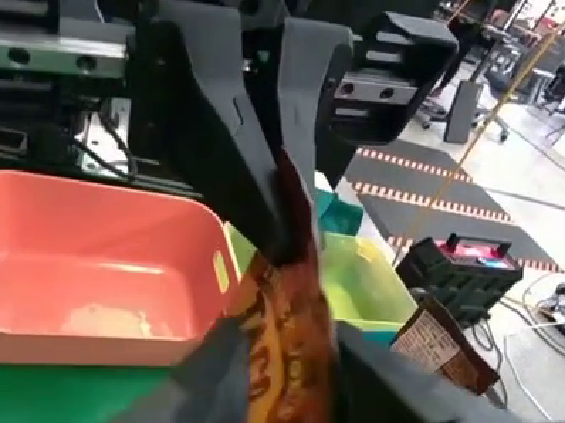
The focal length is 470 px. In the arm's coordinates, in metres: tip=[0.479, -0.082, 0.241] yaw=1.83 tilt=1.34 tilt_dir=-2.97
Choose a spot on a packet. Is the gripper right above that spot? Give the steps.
Packet: at (284, 354)
Spot straight below the gripper: (286, 343)
Offset right in the picture ≈ 0.001 m
Offset up in the picture ≈ 0.001 m
Picture right, in the arm's axes = (cos(yaw), sin(yaw)) = (cos(1.83), sin(1.83)) = (-0.256, 0.967)
Picture up, in the arm's axes = (-sin(yaw), cos(yaw)) = (-0.967, -0.256)
Move = offset right · picture right + offset up · picture up = 0.001 · (-0.256, 0.967) + 0.001 · (-0.967, -0.256) = (-0.001, 0.001) m
Goal = tip + move = (0.479, -0.082) + (-0.001, 0.001) = (0.478, -0.081) m
Distance to move = √((-0.001)² + 0.001²) = 0.001 m
Lined up (within 0.02 m)? 0.001 < 0.02, so yes
